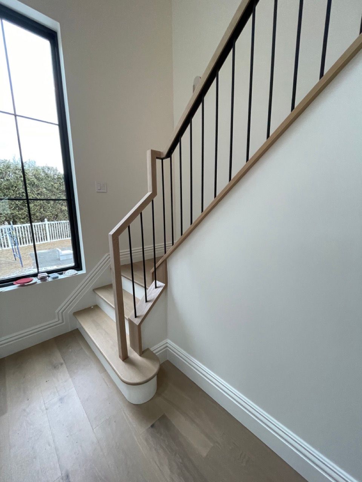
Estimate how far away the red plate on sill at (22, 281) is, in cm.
169.0
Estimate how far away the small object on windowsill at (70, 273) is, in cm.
195.9
